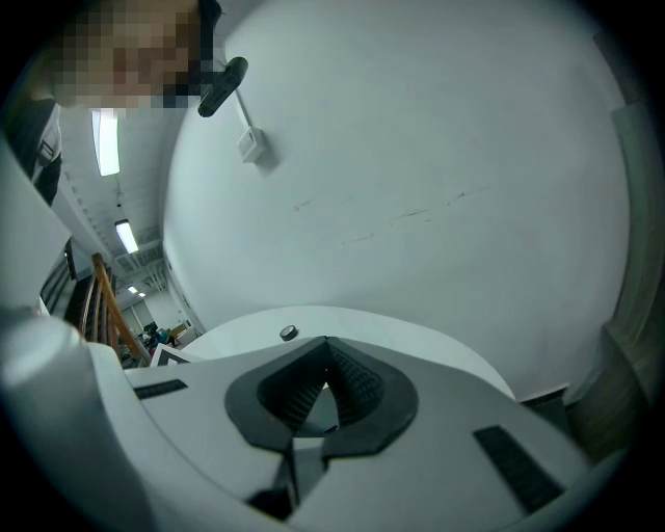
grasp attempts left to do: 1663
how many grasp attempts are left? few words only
1663 grasp attempts
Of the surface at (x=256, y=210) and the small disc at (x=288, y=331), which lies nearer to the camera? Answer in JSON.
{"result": "small disc at (x=288, y=331)"}
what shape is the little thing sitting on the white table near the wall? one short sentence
It's round, like a small disc.
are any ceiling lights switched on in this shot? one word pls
Yes
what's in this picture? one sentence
A fisheye view past a gripper with dark jaws toward a white table holding a small round object, with a plain wall behind it and part of a room with ceiling lights on the left.
